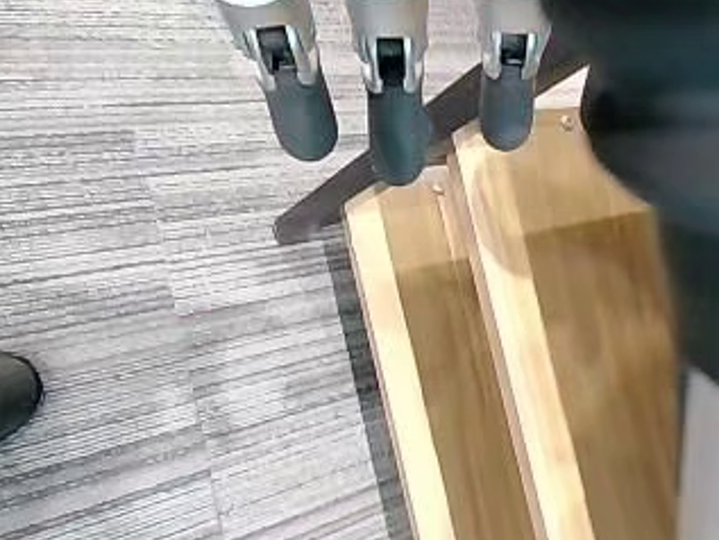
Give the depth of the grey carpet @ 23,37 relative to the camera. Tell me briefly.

Estimated at 57.9 cm.

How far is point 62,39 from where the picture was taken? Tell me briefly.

58.9 cm.

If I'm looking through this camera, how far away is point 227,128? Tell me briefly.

63.4 cm from the camera.

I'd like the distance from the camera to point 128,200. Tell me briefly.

I'd say 58.9 cm.

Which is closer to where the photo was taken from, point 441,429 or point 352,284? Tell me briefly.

Point 441,429 is closer.

